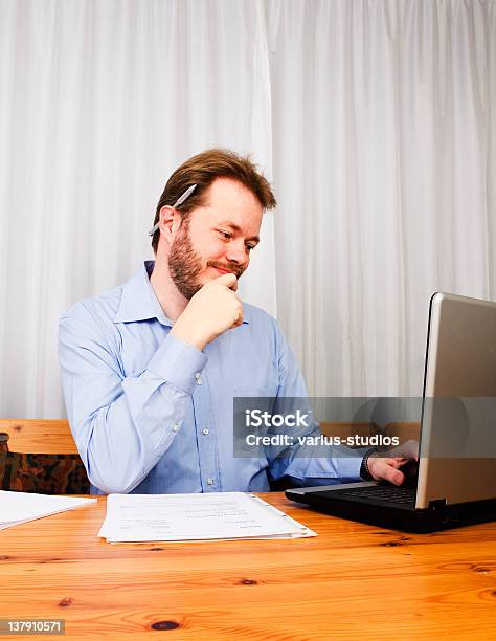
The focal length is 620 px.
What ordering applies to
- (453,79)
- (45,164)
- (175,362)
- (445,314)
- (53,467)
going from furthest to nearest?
(453,79) → (45,164) → (53,467) → (175,362) → (445,314)

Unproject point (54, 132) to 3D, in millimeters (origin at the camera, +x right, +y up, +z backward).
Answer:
(-592, 576, -1899)

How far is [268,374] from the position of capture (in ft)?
4.93

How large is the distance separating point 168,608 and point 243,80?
1.84m

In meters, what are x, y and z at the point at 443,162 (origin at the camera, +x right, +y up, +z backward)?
(0.70, 0.57, -2.23)

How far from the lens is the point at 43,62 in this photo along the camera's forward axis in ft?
6.22

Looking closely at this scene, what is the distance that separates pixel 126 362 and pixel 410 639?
3.21 feet

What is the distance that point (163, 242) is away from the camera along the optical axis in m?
1.54

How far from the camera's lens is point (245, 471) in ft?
4.38

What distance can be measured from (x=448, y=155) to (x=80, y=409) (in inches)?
66.3

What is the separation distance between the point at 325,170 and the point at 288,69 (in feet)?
1.17

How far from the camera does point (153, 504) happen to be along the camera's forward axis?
89 cm

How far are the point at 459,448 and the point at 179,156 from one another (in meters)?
1.50

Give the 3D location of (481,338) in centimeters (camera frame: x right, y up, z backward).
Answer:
(27, -2, -72)

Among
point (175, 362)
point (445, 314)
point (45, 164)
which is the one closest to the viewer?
point (445, 314)

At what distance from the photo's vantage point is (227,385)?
4.60 ft

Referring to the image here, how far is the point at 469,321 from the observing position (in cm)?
70

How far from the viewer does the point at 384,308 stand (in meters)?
2.10

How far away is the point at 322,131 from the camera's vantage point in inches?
82.3

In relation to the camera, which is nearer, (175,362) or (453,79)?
(175,362)

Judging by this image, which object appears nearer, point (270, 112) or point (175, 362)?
point (175, 362)

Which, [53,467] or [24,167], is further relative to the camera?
[24,167]

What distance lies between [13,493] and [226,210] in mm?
774
